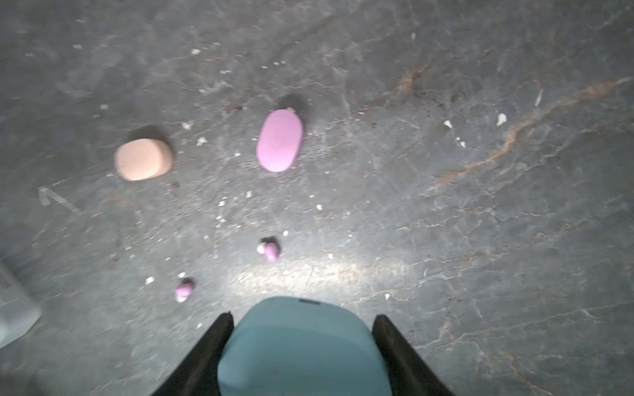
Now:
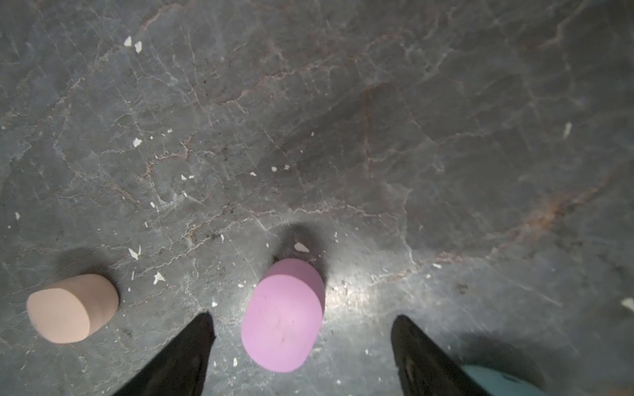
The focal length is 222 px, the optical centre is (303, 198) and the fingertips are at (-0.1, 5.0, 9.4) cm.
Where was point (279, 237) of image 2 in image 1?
[279, 104]
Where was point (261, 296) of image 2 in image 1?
[270, 122]
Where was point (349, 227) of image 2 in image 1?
[316, 95]
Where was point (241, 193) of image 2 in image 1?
[257, 79]
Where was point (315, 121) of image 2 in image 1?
[298, 35]
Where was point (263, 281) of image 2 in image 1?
[271, 115]
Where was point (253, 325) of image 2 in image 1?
[263, 137]
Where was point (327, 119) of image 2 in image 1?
[304, 34]
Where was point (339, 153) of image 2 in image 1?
[310, 52]
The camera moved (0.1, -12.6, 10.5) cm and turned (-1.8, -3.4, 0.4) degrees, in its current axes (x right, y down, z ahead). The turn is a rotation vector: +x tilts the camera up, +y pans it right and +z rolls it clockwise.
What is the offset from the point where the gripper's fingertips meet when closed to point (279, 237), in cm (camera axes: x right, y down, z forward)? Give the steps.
In image 1: (279, 104)
Lens distortion: small, but non-square pixels can throw off triangulation
Depth by eye: about 13.6 cm
Right of the camera: about -1.5 cm
Down from the camera: about 2.2 cm
Offset = (right, down, depth) - fingertips = (-1.5, 2.2, 13.6) - (-0.1, 5.0, 9.4) = (-1.4, -2.8, 4.2) cm
Between the fingers? no
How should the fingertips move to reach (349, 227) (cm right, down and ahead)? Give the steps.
In image 1: (316, 95)
Lens distortion: small, but non-square pixels can throw off triangulation
Depth by eye: about 12.6 cm
Right of the camera = (x - centre x) * depth / focal length = (349 - 303) * 12.6 / 222 = 2.6 cm
Down from the camera = (y - centre y) * depth / focal length = (227 - 198) * 12.6 / 222 = 1.6 cm
Offset = (right, down, depth) - fingertips = (2.6, 1.6, 12.6) - (-0.1, 5.0, 9.4) = (2.7, -3.4, 3.2) cm
Between the fingers? no
